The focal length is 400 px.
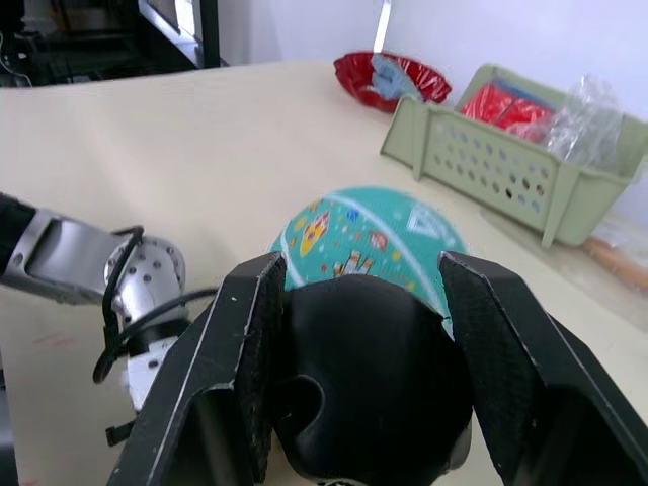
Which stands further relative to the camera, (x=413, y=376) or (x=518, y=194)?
(x=518, y=194)

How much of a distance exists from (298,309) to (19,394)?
359mm

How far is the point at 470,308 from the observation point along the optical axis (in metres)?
0.079

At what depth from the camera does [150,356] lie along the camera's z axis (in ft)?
0.814

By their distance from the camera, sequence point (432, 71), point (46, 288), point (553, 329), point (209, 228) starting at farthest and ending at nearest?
point (432, 71) → point (209, 228) → point (46, 288) → point (553, 329)

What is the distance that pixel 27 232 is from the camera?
0.276 metres

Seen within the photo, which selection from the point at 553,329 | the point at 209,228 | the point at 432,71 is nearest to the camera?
the point at 553,329

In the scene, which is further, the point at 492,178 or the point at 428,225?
the point at 492,178

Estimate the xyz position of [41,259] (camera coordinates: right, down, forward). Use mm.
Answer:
(-203, 13, 280)

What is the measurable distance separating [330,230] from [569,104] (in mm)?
482

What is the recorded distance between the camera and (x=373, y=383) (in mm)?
71

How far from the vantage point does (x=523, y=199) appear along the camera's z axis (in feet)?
1.668

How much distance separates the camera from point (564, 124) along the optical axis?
54.1 cm

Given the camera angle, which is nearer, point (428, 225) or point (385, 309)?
point (385, 309)

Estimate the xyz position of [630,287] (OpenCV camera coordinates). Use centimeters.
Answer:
(37.6, 5.6, 47.8)

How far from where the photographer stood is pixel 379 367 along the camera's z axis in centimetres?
7.3

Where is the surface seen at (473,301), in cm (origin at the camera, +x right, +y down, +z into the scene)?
(2.9, 1.2, 7.7)

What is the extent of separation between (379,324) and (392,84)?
772mm

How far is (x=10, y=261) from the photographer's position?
26.9 cm

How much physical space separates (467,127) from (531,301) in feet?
1.654

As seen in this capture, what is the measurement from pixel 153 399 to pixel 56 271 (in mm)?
282

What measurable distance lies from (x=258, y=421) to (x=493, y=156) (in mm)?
522

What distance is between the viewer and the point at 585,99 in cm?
54.8
